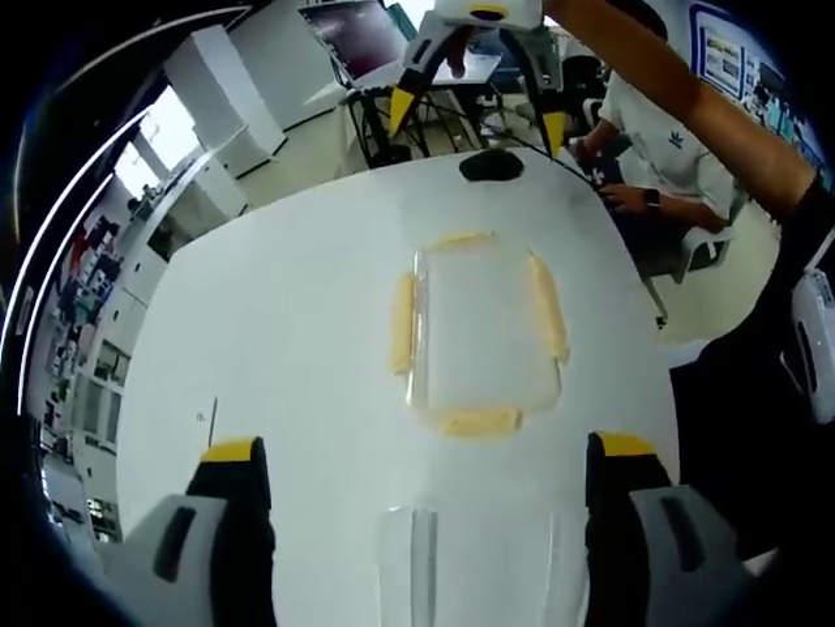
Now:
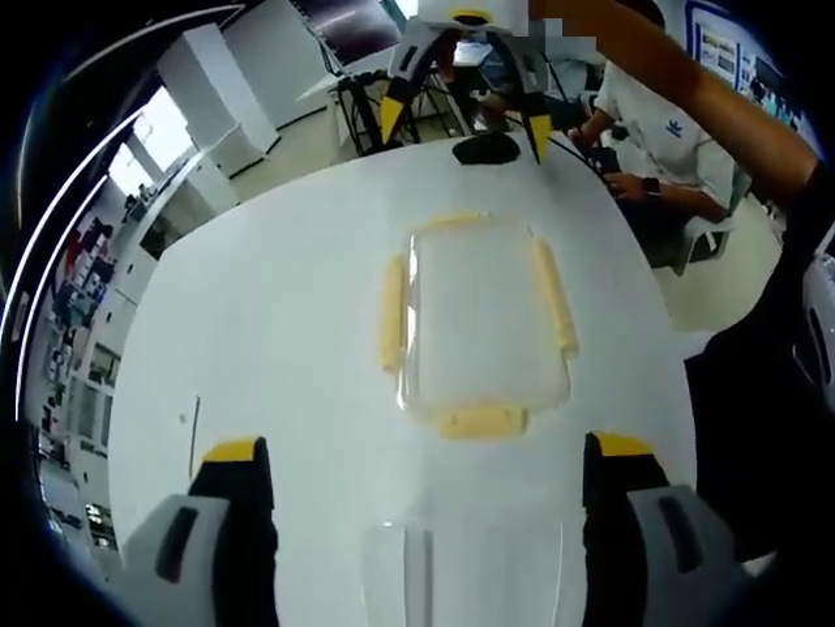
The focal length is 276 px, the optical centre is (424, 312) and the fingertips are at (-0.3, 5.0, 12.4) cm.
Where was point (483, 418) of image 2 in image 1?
[481, 419]
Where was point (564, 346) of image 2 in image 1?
[557, 357]
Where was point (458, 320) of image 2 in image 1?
[463, 331]
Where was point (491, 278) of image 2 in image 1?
[493, 293]
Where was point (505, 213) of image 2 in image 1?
[508, 231]
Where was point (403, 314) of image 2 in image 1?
[413, 325]
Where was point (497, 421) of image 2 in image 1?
[494, 422]
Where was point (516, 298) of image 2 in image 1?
[515, 312]
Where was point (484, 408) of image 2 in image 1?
[484, 411]
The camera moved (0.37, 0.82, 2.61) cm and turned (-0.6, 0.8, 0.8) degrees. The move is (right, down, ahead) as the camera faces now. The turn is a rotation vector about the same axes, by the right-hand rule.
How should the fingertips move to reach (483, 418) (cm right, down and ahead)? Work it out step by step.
Match in image 1: (481, 419)
Lens distortion: small
Corrected for the turn = (481, 419) rotated by (0.6, -0.8, -0.8) degrees = (478, 415)
Shift in x = 478 - 483 = -5 px, too small to triangulate
Estimated depth ≈ 19.0 cm
Right of the camera ≈ 4.4 cm
Down from the camera ≈ 7.9 cm
Offset = (right, down, depth) - fingertips = (4.4, 7.9, 19.0) - (-0.3, 5.0, 12.4) = (4.7, 2.9, 6.6) cm
Between the fingers? no
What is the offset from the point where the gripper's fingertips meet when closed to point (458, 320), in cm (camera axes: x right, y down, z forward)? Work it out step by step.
Match in image 1: (463, 331)
Lens distortion: small
Corrected for the turn = (463, 331) rotated by (0.6, -0.8, -0.8) degrees = (459, 328)
Shift in y = 328 - 320 = 8 px, too small to triangulate
Estimated depth ≈ 23.9 cm
Right of the camera = (x - centre x) × depth / focal length = (458 - 424) × 23.9 / 276 = 2.9 cm
Down from the camera = (y - centre y) × depth / focal length = (320 - 312) × 23.9 / 276 = 0.7 cm
Offset = (right, down, depth) - fingertips = (2.9, 0.7, 23.9) - (-0.3, 5.0, 12.4) = (3.2, -4.3, 11.5) cm
Between the fingers? no
